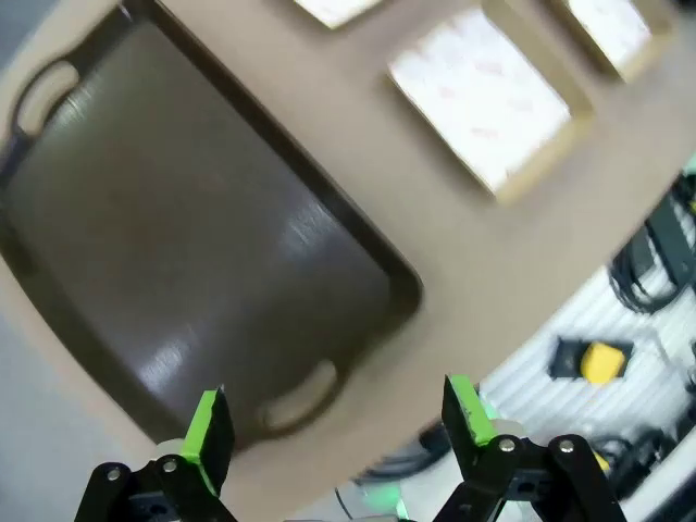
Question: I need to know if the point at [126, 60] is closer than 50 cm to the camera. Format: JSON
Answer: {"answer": true}

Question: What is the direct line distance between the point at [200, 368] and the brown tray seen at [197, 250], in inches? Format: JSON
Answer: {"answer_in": 4.2}

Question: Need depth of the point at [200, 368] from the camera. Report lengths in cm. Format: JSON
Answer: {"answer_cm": 33.1}

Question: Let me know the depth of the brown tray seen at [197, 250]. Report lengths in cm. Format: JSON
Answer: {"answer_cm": 31.3}

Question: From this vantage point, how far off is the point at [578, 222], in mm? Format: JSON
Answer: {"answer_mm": 320}

